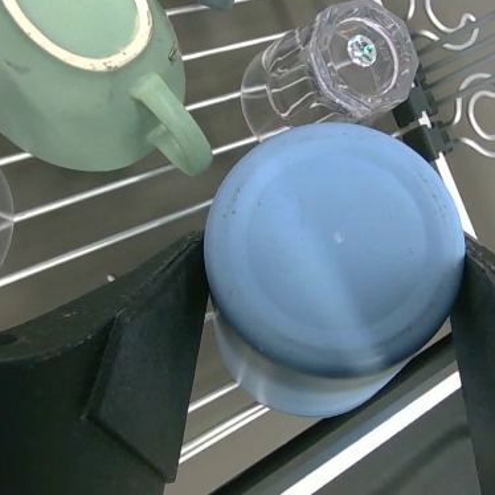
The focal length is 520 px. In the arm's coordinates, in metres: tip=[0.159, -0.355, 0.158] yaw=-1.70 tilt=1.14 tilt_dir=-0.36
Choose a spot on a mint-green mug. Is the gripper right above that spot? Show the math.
Mint-green mug: pixel (70, 61)
Spot straight below the gripper: (326, 244)
Gap right in the image ~ -0.072 m
Gap up in the image ~ 0.060 m
Image right, in the arm's axes = (cos(yaw), sin(yaw)) = (cos(-1.70), sin(-1.70)) = (-0.129, -0.992)
Image up, in the arm's axes = (-sin(yaw), cos(yaw)) = (0.992, -0.129)
Move = gap right * image right + gap up * image up = -0.072 * (-0.129, -0.992) + 0.060 * (0.992, -0.129) = (0.069, 0.064) m
New position = tip + move = (0.159, -0.355) + (0.069, 0.064) = (0.228, -0.291) m
Distance to move = sqrt(0.069**2 + 0.064**2) = 0.094 m
Lined up (within 0.02 m)? 0.094 >= 0.02, so no
